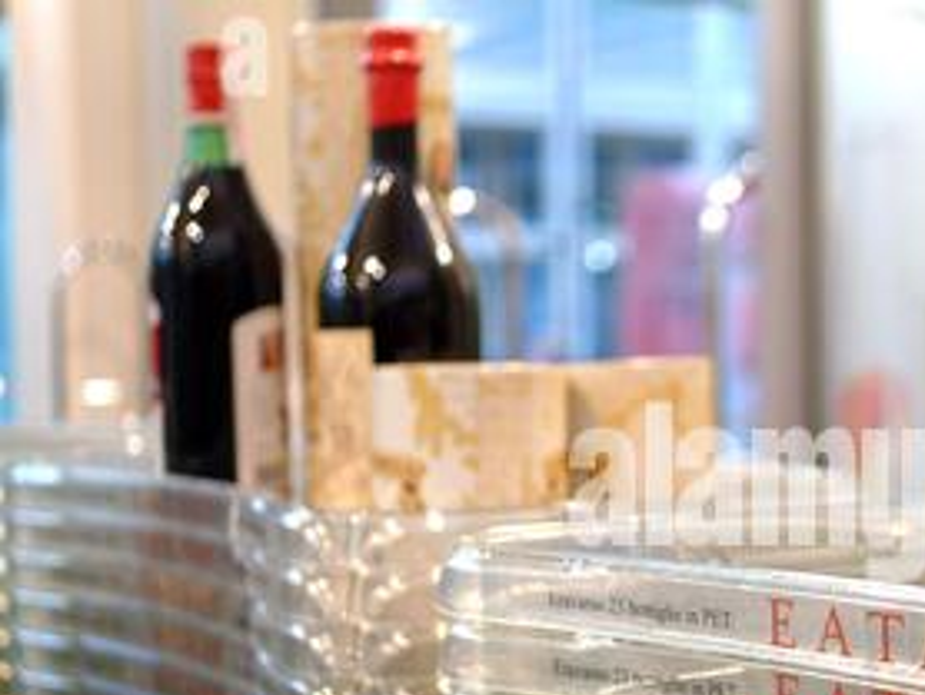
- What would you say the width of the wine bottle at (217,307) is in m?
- Probably around 0.07 m.
